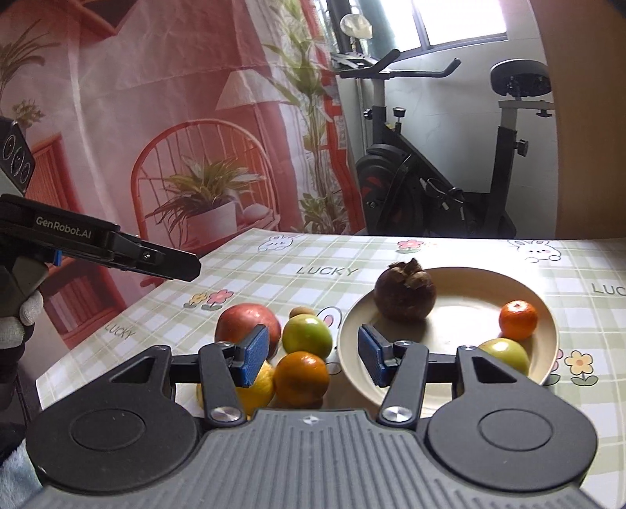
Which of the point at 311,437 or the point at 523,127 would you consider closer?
the point at 311,437

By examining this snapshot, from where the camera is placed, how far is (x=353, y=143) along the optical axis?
137.7 cm

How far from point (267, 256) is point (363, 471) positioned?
0.490 meters

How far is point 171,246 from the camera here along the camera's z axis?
69.9 centimetres

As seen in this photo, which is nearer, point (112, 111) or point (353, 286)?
point (353, 286)

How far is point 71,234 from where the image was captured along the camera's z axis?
4.34 inches

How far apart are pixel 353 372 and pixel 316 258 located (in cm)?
27.3

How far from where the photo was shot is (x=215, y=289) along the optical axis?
0.445 metres

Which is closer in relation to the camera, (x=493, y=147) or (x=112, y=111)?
(x=112, y=111)

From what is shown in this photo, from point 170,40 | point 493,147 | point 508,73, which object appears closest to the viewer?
point 508,73

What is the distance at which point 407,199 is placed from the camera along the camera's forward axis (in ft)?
3.825

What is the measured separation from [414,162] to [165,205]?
905 millimetres

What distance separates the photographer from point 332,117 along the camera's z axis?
42.78 inches

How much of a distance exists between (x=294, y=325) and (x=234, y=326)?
53 mm

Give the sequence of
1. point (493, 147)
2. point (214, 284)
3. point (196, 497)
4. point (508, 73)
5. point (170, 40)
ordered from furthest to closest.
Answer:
point (493, 147)
point (170, 40)
point (508, 73)
point (214, 284)
point (196, 497)

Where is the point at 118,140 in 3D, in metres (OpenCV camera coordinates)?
(-0.465, -0.287, 0.556)

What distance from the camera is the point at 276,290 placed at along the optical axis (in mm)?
402

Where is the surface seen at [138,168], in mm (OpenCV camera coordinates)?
(-424, -221, 607)

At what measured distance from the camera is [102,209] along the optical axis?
22.13 inches

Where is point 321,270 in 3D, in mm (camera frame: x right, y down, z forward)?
(16, 17, 426)

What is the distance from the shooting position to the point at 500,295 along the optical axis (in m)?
0.247

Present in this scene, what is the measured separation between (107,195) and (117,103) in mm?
236

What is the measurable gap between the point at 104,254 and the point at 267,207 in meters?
0.736
